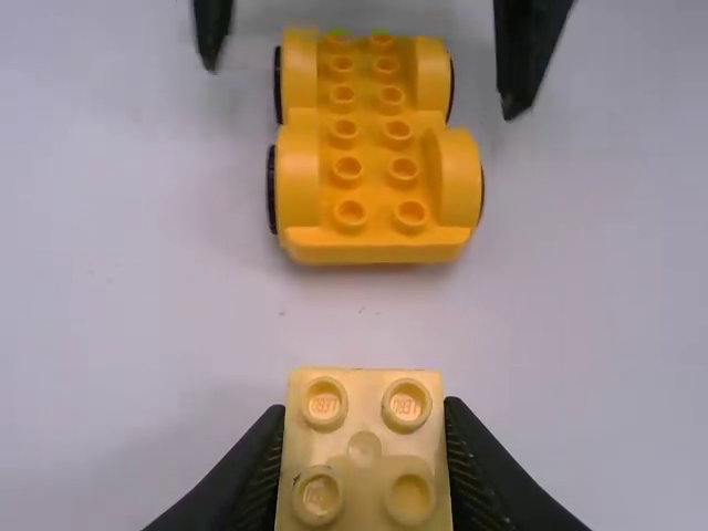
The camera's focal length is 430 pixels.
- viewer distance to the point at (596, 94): 7.6 inches.
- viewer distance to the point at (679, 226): 6.1 inches.
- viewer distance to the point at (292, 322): 4.8 inches.
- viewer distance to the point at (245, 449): 2.8 inches.
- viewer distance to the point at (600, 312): 5.3 inches.
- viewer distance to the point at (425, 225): 4.6 inches.
